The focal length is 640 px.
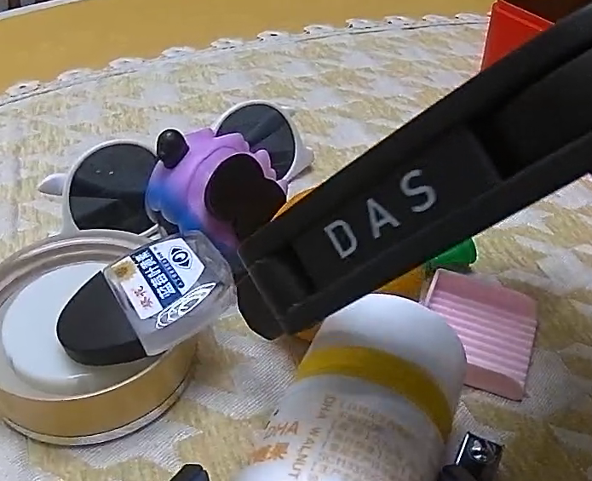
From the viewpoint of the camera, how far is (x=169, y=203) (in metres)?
0.217

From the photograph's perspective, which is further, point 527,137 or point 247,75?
point 247,75

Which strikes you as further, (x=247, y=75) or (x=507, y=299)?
(x=247, y=75)

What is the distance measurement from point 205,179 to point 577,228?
17.6 centimetres

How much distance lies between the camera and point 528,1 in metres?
0.376

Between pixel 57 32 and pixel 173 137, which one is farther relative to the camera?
pixel 57 32

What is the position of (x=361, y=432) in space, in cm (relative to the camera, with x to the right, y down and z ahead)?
(1.5, 4.2, 13.7)

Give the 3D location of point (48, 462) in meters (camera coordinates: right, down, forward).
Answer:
(-0.077, 0.066, 0.177)

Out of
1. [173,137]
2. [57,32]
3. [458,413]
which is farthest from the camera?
[57,32]

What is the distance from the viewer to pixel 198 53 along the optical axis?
42.0 centimetres

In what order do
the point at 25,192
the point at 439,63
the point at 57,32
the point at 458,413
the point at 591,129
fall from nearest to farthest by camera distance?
the point at 591,129
the point at 458,413
the point at 25,192
the point at 439,63
the point at 57,32

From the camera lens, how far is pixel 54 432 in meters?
0.177

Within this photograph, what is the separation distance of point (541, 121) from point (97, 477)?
0.515 feet

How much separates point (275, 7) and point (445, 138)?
1.487 ft

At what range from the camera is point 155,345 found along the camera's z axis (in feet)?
0.573

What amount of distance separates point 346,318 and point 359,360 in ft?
0.058

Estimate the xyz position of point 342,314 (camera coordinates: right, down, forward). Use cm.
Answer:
(1.3, 2.0, 17.1)

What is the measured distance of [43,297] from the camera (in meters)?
0.202

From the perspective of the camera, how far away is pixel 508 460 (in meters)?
0.181

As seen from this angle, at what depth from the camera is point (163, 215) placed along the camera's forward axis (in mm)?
221

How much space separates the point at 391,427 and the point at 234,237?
99 millimetres

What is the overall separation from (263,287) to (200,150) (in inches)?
4.82

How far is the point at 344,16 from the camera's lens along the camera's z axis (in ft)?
1.595
